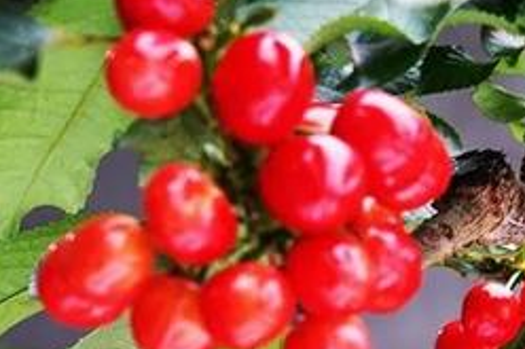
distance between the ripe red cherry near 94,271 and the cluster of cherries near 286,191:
4 centimeters
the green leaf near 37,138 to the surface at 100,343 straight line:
8 centimeters
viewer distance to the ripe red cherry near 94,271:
46 centimeters
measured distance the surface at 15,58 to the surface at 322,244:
7 centimeters
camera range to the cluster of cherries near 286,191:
47 centimeters
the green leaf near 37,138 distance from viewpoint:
53 centimeters
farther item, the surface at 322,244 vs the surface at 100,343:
the surface at 100,343
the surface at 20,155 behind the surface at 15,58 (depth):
8 centimeters
